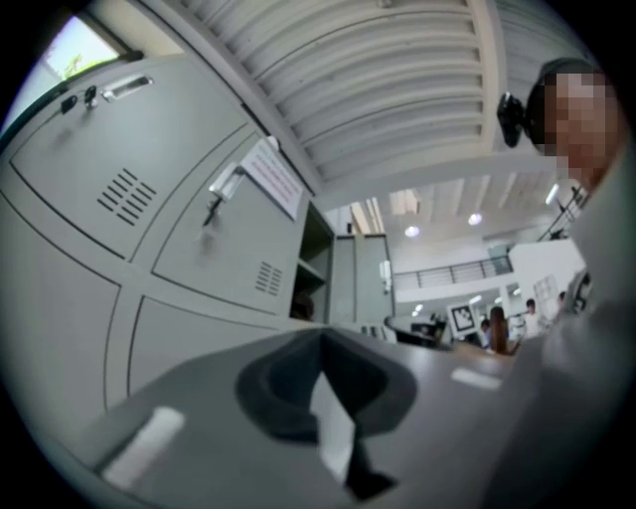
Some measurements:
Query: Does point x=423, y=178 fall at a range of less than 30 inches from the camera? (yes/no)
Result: No.
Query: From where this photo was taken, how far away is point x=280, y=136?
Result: About 41.8 inches.
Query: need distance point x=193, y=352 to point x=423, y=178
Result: About 72.3 inches.
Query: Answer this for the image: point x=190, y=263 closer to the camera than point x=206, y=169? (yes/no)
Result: Yes.
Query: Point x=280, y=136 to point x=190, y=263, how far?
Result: About 53.5 inches.
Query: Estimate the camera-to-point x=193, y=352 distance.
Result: About 6.1 inches.
